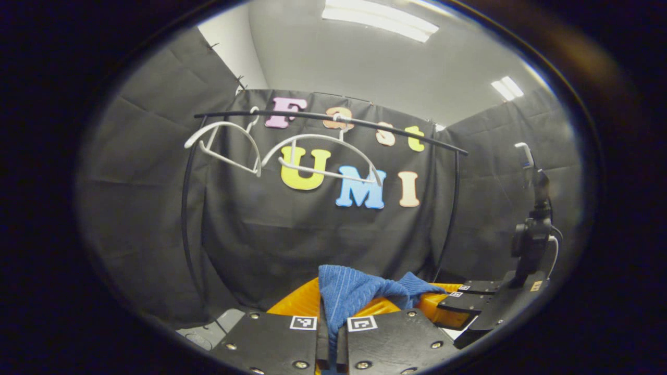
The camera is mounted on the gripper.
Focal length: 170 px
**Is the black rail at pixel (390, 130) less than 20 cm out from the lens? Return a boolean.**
false

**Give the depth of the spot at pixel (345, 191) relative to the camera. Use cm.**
around 107.0 cm

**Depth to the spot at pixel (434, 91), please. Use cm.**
around 177.8 cm

